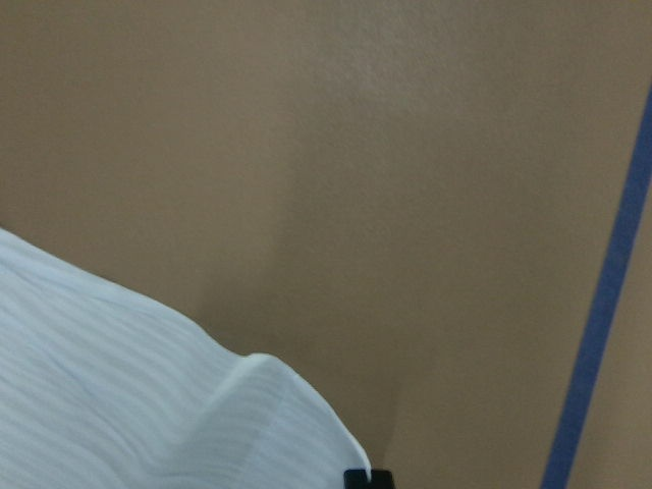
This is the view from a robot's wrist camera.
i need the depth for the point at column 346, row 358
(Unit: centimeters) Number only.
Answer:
17.5
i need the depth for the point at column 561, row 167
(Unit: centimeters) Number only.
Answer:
18.3
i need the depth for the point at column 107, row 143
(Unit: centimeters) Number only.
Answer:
17.3
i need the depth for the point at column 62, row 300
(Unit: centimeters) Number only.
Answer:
16.8
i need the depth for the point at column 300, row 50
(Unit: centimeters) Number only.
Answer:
17.9
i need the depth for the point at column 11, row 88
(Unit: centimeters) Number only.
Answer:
17.1
